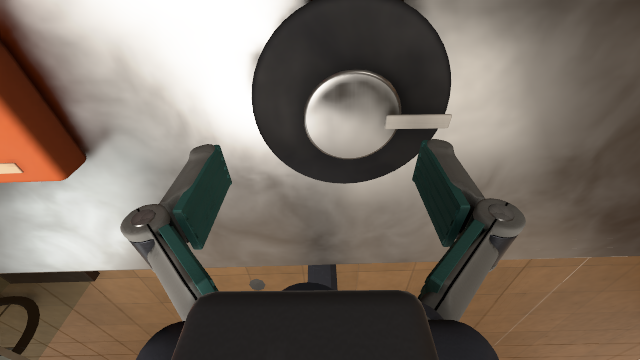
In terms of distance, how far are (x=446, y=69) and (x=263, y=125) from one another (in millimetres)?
101

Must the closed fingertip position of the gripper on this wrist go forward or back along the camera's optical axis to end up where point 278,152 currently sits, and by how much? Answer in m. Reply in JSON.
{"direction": "forward", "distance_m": 0.030}

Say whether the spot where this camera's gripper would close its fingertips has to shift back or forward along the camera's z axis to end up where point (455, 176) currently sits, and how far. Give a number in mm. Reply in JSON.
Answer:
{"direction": "back", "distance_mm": 32}

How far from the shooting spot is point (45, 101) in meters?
0.170

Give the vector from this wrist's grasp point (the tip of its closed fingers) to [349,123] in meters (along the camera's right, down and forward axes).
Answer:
(0.015, -0.021, 0.006)

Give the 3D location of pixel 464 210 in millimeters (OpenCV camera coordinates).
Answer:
(51, 11, 94)

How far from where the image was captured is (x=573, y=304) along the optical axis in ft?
7.232

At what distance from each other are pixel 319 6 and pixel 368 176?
102 millimetres

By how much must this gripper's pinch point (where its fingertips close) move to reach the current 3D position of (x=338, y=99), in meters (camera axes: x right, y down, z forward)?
(0.009, -0.031, -0.002)

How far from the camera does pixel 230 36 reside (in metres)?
0.149

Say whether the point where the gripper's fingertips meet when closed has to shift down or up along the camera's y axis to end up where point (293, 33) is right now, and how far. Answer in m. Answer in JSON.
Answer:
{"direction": "up", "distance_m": 0.058}

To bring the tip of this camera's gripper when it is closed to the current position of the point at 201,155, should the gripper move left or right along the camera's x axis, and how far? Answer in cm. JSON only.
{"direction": "left", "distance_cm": 5.4}

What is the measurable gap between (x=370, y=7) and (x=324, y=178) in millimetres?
99

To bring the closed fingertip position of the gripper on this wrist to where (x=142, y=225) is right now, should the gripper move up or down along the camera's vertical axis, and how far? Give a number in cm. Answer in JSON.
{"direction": "down", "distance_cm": 2.5}

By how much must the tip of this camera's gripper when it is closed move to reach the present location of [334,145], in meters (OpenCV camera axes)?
(0.008, -0.010, 0.015)

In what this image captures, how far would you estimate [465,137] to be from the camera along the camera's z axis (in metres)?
0.193

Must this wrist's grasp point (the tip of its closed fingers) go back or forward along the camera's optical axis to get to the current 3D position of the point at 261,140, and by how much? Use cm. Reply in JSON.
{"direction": "forward", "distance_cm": 5.7}

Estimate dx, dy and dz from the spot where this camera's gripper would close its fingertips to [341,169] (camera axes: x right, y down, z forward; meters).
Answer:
(0.014, 0.003, 0.039)

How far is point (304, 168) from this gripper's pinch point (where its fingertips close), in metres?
0.040

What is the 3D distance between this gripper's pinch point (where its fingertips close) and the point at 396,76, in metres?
0.058
